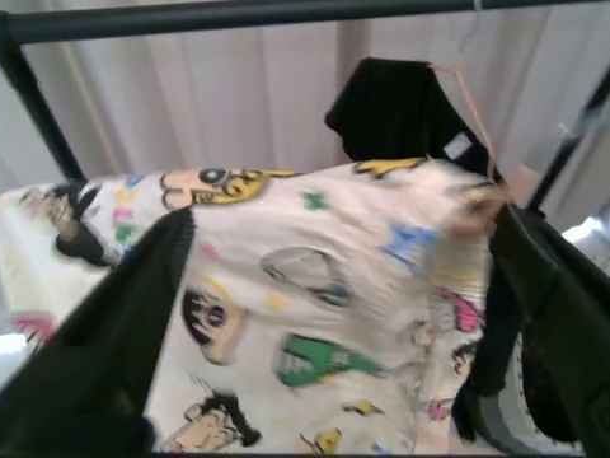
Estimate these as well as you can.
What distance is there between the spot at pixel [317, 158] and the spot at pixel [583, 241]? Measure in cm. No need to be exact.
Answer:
124 centimetres
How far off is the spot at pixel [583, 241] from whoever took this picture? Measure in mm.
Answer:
1678 millimetres
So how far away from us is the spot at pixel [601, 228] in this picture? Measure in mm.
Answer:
1713 millimetres
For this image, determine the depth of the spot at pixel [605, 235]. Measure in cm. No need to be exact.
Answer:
170 centimetres
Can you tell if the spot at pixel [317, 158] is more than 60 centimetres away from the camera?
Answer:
Yes
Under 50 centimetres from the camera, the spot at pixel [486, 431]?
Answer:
No
